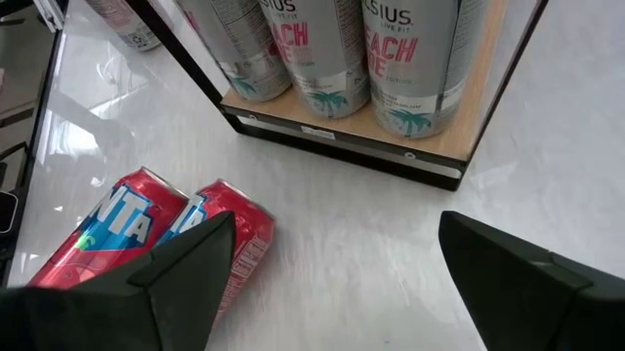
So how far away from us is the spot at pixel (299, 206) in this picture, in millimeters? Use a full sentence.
The depth of the spot at pixel (299, 206) is 260 mm.
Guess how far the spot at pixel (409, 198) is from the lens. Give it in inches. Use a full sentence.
Seen from the camera, the spot at pixel (409, 198) lies at a depth of 9.5 in.
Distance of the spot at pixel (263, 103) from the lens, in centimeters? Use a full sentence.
Looking through the camera, the spot at pixel (263, 103) is about 25.2 cm away.
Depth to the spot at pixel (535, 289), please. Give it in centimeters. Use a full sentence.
The range from the camera to the spot at pixel (535, 289) is 6.6 cm.
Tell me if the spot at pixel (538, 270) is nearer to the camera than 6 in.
yes
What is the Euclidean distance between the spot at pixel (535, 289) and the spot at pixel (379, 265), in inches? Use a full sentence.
The spot at pixel (535, 289) and the spot at pixel (379, 265) sit about 6.5 in from each other.
